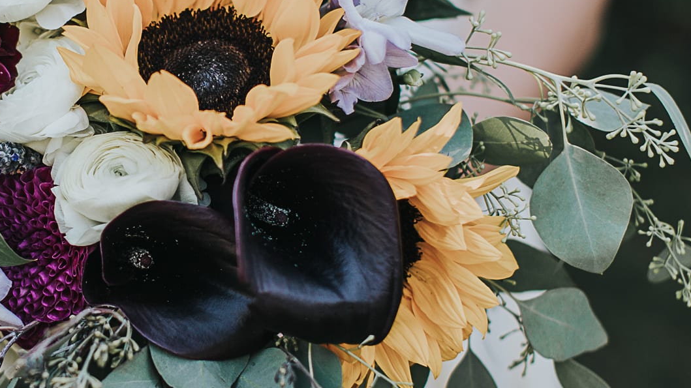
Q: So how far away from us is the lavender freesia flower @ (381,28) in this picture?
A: The camera is separated from the lavender freesia flower @ (381,28) by 53.7 centimeters.
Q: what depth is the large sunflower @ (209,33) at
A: The distance between the lens and the large sunflower @ (209,33) is 56.0 centimeters.
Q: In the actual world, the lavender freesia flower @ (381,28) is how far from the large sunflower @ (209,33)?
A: Straight-line distance, the lavender freesia flower @ (381,28) to the large sunflower @ (209,33): 6.7 centimeters.
